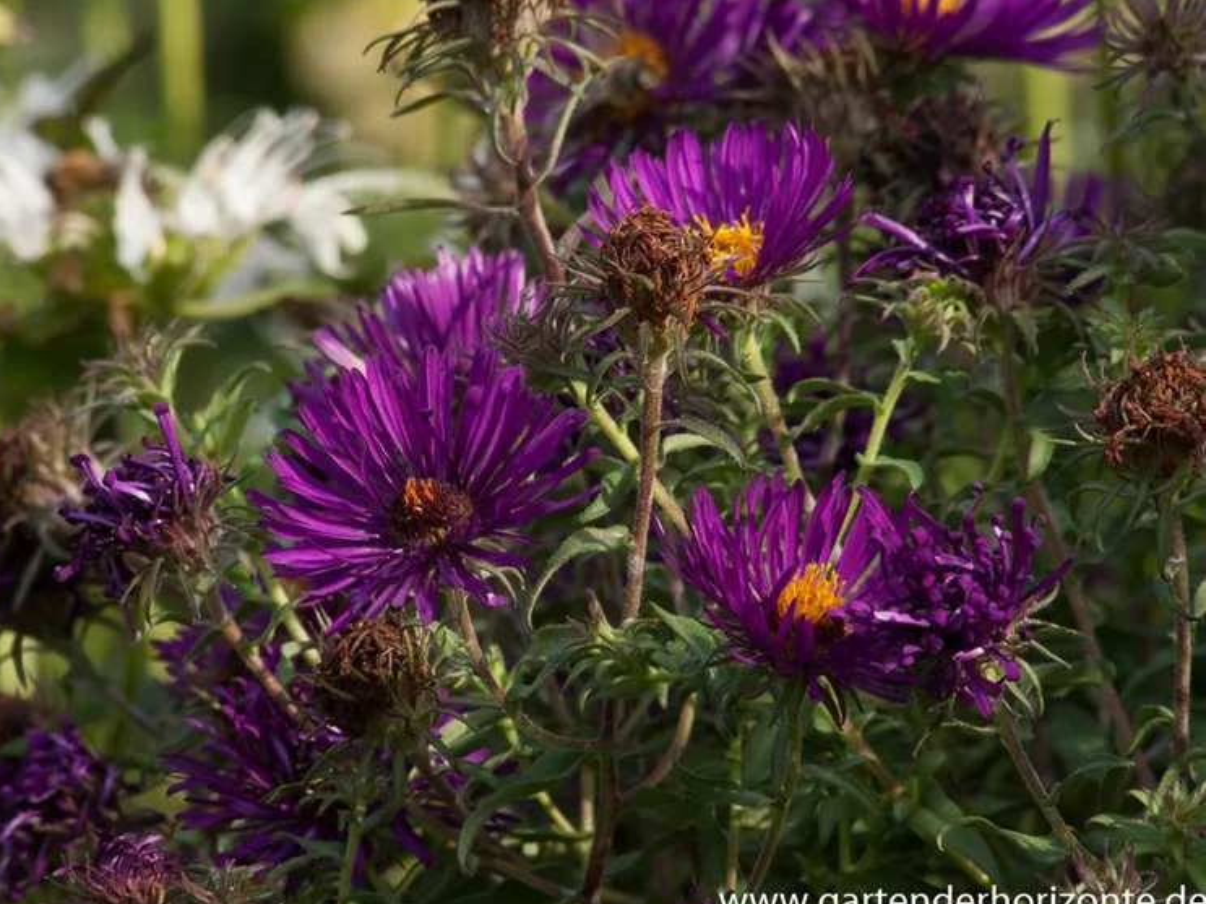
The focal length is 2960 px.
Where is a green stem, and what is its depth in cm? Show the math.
Location: (1180, 633)
Edges: (1177, 500), (1184, 753)
Apparent span = sqrt((1184 - 1177)**2 + (753 - 500)**2) = 253 px
Real span ~ 3.0 cm
Depth = focal length * real span / apparent span = 2960 * 3.0 / 253 = 35.1 cm
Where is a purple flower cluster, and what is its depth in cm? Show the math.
Location: (862, 593)
Edges: (671, 554), (1025, 622)
Apparent span = sqrt((1025 - 671)**2 + (622 - 554)**2) = 360 px
Real span ~ 4.1 cm
Depth = focal length * real span / apparent span = 2960 * 4.1 / 360 = 33.7 cm
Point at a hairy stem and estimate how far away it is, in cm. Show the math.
Location: (1062, 557)
Edges: (1007, 340), (1146, 784)
Apparent span = sqrt((1146 - 1007)**2 + (784 - 340)**2) = 465 px
Real span ~ 6.0 cm
Depth = focal length * real span / apparent span = 2960 * 6.0 / 465 = 38.2 cm
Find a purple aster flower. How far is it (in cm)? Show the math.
Location: (417, 482)
Edges: (268, 551), (580, 414)
Apparent span = sqrt((580 - 268)**2 + (551 - 414)**2) = 341 px
Real span ~ 4.1 cm
Depth = focal length * real span / apparent span = 2960 * 4.1 / 341 = 35.6 cm
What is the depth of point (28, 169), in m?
0.573
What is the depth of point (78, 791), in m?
0.403
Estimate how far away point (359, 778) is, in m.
0.345
